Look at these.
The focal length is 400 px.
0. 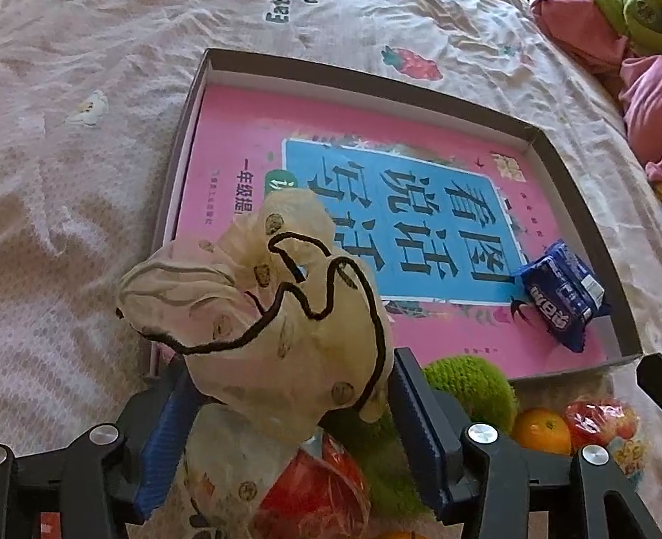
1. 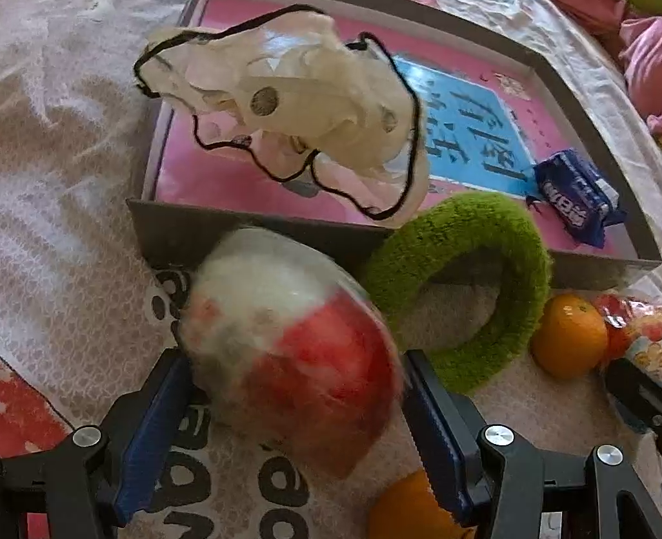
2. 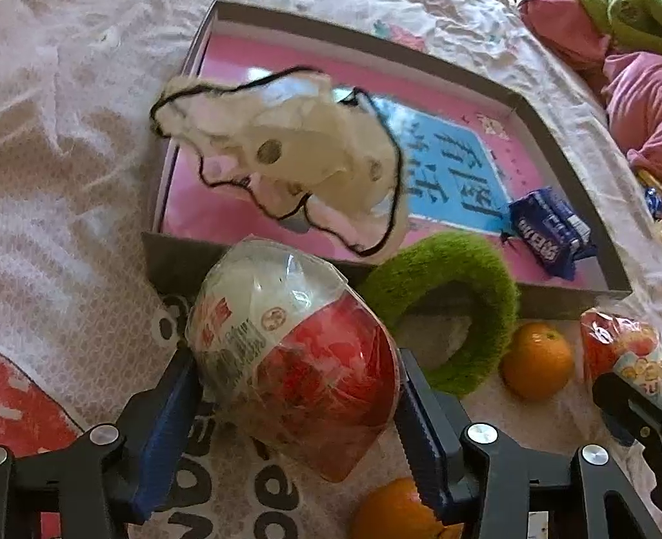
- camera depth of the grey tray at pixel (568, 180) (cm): 29
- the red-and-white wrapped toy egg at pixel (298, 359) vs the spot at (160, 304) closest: red-and-white wrapped toy egg at pixel (298, 359)
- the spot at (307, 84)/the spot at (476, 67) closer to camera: spot at (307, 84)
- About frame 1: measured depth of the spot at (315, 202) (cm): 17
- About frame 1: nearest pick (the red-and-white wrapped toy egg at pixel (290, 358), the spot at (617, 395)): red-and-white wrapped toy egg at pixel (290, 358)
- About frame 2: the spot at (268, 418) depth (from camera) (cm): 10
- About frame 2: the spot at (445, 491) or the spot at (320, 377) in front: spot at (445, 491)
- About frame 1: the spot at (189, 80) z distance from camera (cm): 10
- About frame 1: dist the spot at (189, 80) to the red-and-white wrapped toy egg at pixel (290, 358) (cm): 8
